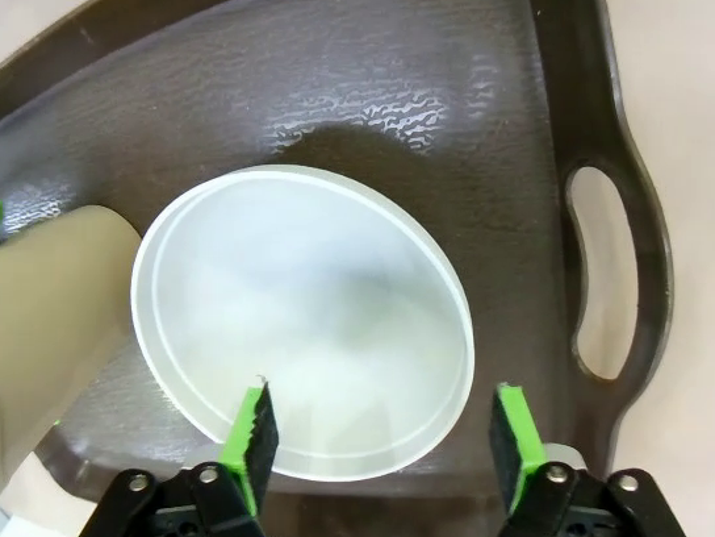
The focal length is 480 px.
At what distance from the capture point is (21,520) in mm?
638

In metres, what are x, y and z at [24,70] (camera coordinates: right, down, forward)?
(-0.153, -0.090, 0.167)

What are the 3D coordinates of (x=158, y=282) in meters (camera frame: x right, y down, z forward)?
(-0.070, 0.005, 0.157)

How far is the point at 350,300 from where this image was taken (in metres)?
0.191

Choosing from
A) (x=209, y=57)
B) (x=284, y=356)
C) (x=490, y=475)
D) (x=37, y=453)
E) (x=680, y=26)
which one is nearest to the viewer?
(x=680, y=26)

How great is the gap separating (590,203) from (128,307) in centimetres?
19.4

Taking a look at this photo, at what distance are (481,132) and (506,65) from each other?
0.025 m

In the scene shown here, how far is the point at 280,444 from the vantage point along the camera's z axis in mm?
176

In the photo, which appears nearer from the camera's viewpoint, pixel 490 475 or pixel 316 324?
pixel 316 324

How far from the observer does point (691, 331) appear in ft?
0.560

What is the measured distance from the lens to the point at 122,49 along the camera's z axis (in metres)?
0.170

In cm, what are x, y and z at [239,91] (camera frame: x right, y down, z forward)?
(-4.5, -6.6, 16.8)

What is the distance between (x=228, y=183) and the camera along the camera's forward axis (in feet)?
0.437

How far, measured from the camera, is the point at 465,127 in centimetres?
15.6

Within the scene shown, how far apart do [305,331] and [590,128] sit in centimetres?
13.5

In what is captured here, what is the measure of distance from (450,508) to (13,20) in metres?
0.348

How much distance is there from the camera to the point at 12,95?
18.3cm

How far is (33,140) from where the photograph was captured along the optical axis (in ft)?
0.654

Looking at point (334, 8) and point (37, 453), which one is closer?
point (334, 8)

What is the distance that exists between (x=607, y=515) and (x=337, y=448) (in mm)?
109

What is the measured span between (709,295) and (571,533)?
13.3cm

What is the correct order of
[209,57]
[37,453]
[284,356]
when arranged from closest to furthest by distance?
[209,57], [284,356], [37,453]

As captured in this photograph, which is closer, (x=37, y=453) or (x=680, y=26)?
(x=680, y=26)
